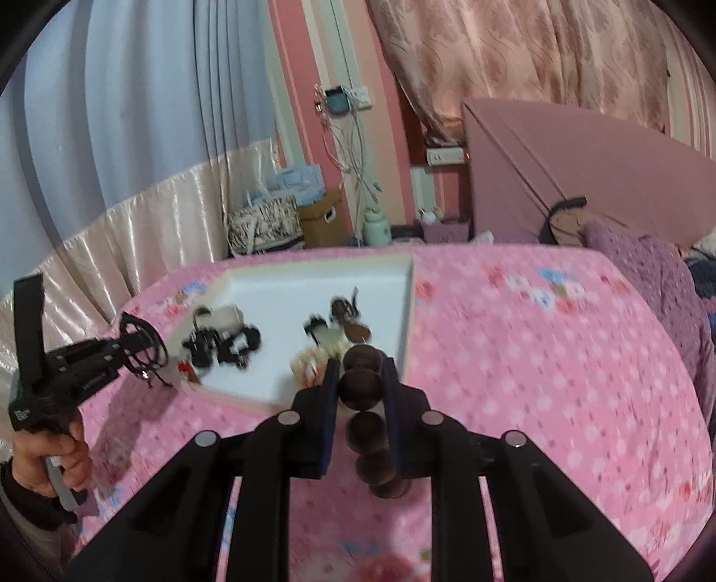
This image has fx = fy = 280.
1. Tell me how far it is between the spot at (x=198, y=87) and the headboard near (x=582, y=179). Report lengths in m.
roughly 1.300 meters
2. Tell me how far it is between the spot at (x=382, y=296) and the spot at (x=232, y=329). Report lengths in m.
roughly 0.204 meters
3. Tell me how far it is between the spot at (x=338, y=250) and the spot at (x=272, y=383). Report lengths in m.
roughly 0.276 meters
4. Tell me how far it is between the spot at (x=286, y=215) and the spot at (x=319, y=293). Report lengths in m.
roughly 0.533 meters
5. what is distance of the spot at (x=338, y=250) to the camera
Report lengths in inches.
The camera is 18.9 inches from the spot at (x=338, y=250).
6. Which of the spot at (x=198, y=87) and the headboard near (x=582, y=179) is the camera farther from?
I'd go with the headboard near (x=582, y=179).
